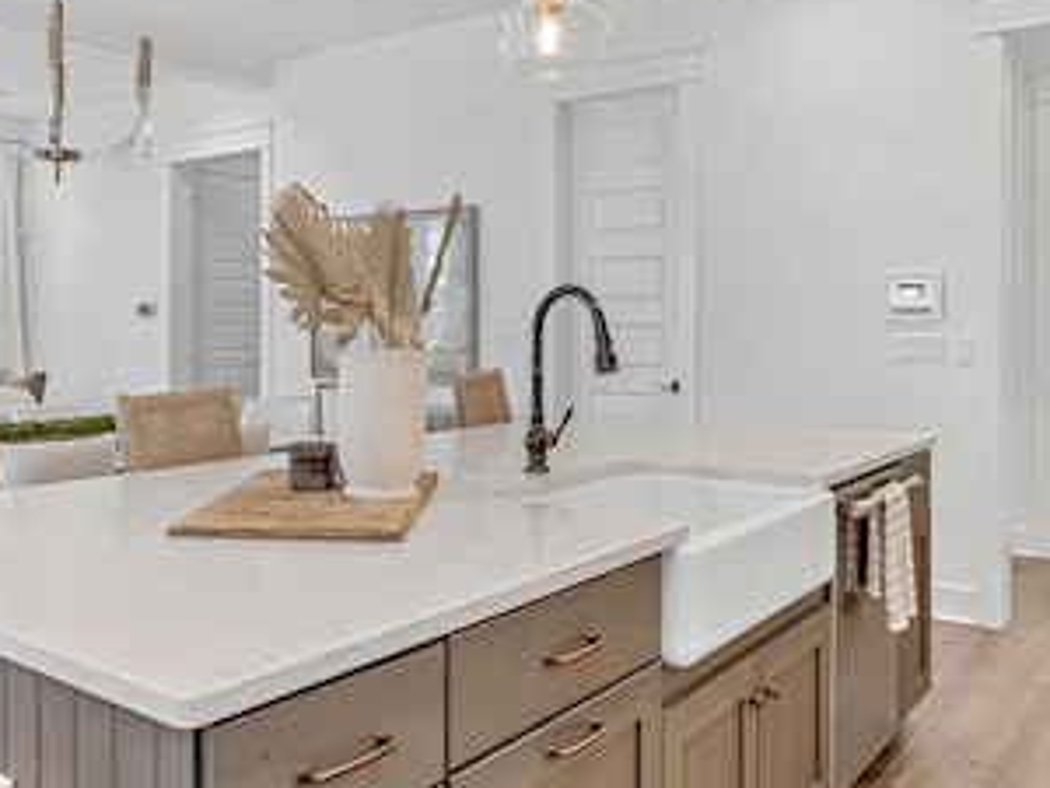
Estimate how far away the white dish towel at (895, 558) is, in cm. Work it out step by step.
Edges: (886, 484), (894, 633)
True size ≈ 35.2 cm
Size in pixels = √((894 − 886)² + (633 − 484)²) = 149 px
Focal length ≈ 1070 px
Distance = focal length × true size / size in pixels = 1070 × 35.2 / 149 = 252.8 cm
